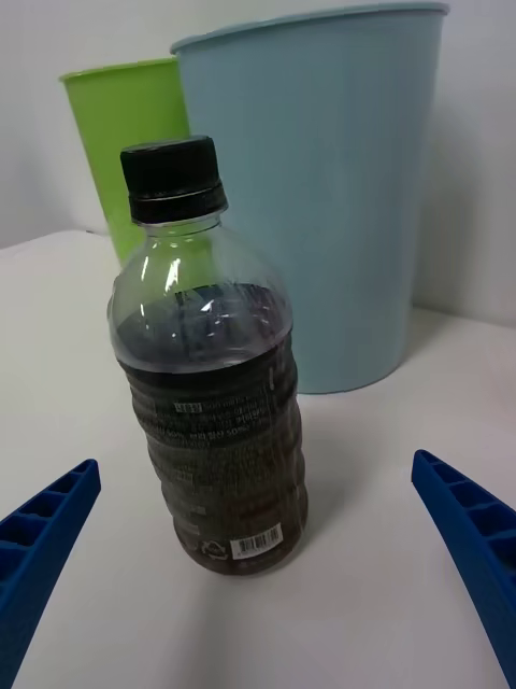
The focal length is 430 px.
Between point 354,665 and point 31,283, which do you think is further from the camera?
point 31,283

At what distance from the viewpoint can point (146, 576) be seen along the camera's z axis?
202 millimetres

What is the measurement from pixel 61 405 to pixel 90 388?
0.03 meters

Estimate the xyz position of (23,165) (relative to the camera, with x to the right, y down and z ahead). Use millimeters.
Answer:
(-454, -359, 823)

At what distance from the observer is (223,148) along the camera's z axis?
23.4 cm

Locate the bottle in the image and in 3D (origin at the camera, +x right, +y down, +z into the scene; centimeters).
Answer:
(211, 367), at (-1.3, 0.6, 13.5)

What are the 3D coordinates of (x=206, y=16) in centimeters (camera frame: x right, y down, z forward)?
(-4.6, -32.3, 40.8)

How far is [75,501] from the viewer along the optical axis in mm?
125

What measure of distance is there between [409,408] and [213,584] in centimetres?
16.7

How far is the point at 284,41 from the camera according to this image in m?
0.19

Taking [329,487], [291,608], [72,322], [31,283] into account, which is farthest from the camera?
[31,283]

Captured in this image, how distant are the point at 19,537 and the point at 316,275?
7.92 inches

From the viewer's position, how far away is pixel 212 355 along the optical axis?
0.443ft

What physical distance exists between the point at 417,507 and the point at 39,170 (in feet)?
2.83

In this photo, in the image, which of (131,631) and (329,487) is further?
(329,487)

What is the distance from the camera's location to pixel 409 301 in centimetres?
31.0

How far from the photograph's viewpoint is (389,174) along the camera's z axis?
0.24 m

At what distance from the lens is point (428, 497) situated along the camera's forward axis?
132 mm
